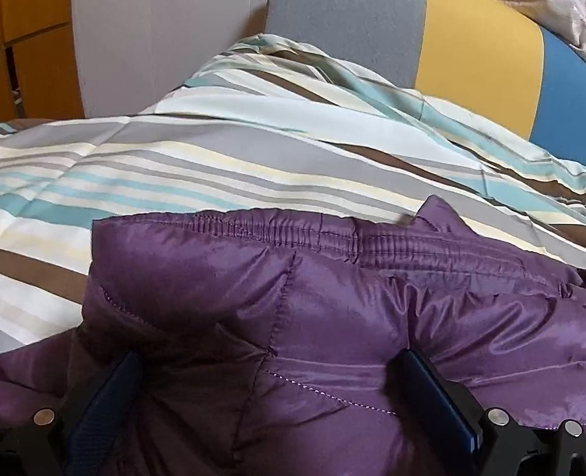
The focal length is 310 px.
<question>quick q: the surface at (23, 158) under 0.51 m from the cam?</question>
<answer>yes</answer>
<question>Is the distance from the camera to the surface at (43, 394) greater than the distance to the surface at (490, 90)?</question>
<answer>no</answer>
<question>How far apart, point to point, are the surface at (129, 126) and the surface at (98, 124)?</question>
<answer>roughly 0.045 m</answer>
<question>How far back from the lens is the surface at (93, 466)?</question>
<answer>roughly 0.053 m</answer>
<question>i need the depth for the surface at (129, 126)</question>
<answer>roughly 0.263 m</answer>
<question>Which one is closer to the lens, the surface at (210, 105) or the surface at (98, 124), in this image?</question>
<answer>the surface at (98, 124)</answer>
